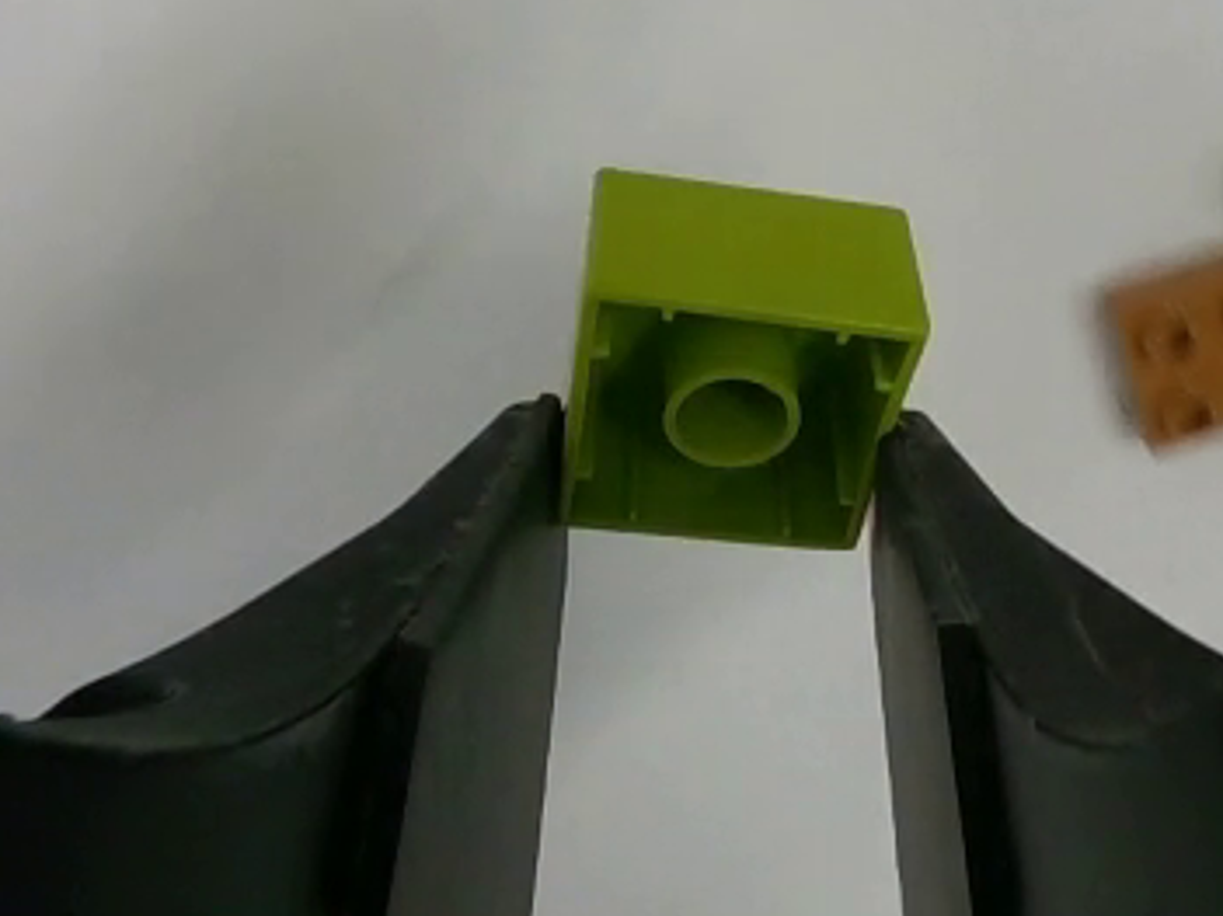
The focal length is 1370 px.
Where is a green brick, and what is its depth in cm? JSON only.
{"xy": [750, 325], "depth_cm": 13.0}
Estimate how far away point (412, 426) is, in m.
0.242
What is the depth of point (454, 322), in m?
0.236
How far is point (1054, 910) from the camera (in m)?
0.056
